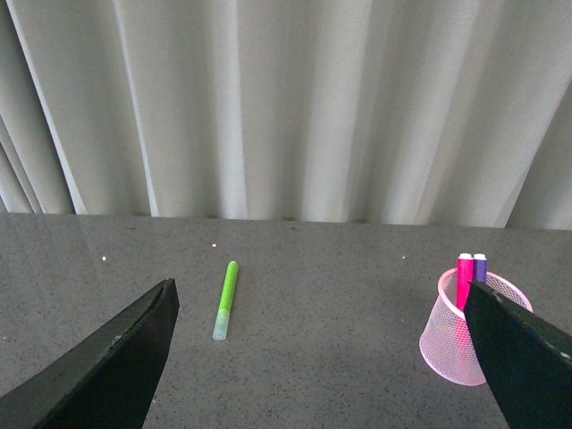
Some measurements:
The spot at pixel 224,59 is 0.274 m above the table.
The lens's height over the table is 0.348 m.
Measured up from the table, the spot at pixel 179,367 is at 0.000 m.
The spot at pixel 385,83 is 0.245 m above the table.
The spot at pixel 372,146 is 0.141 m above the table.
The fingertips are 0.277 m off the table.
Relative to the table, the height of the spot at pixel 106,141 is 0.133 m.
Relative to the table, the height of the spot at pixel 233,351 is 0.000 m.
